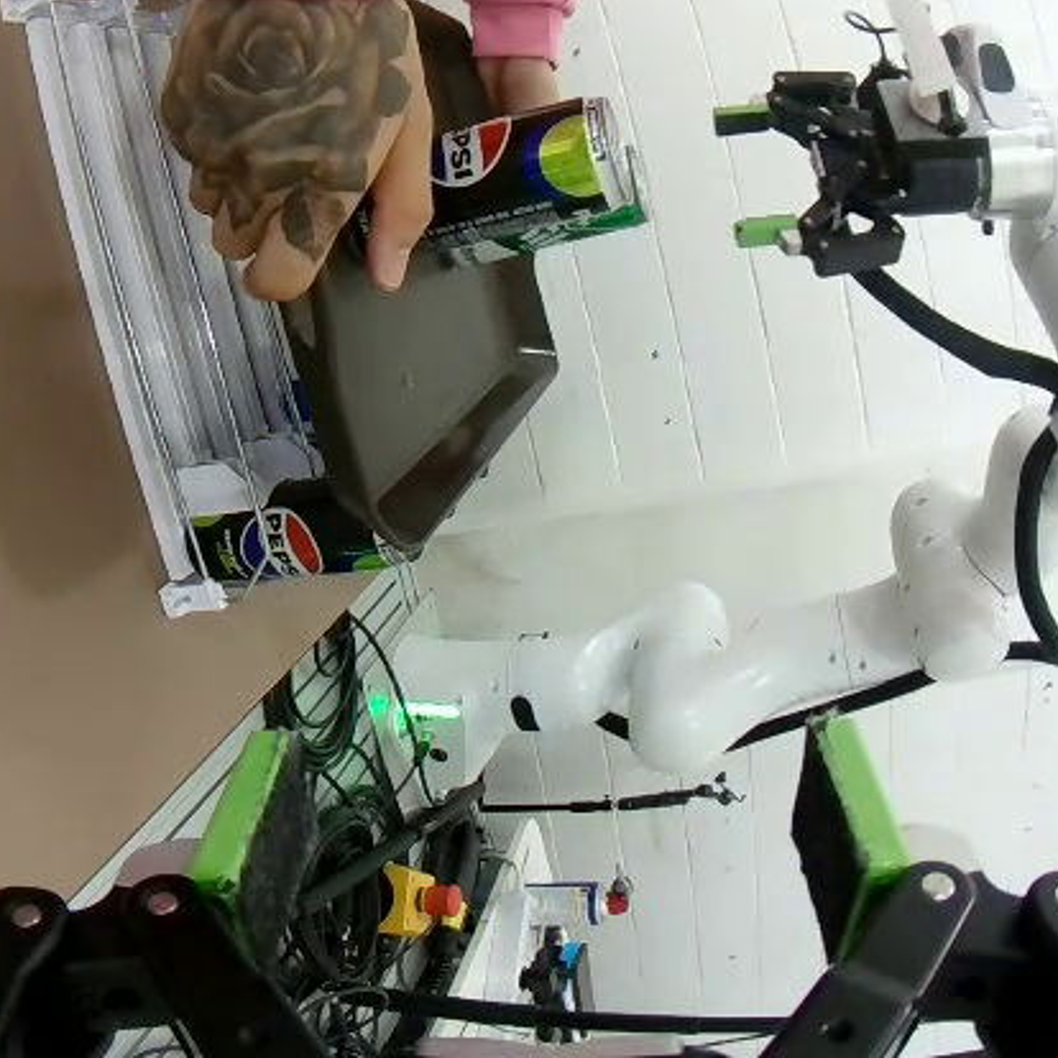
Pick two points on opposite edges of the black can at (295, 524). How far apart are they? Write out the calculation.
True size ≈ 5.1 cm
Edge pixels: (292, 481), (299, 572)
Size in the image = √((299 − 292)² + (572 − 481)²) = 91 px
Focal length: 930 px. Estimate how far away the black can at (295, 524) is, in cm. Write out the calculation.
Depth = focal length × true size ÷ size in the image = 930 × 5.1 ÷ 91 = 52.1 cm
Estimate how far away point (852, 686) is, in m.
0.86
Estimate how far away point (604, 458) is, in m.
2.11
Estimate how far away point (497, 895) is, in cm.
115.1
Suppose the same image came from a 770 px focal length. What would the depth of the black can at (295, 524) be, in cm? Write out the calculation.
Depth = focal length × true size ÷ size in the image = 770 × 5.1 ÷ 91 = 43.2 cm
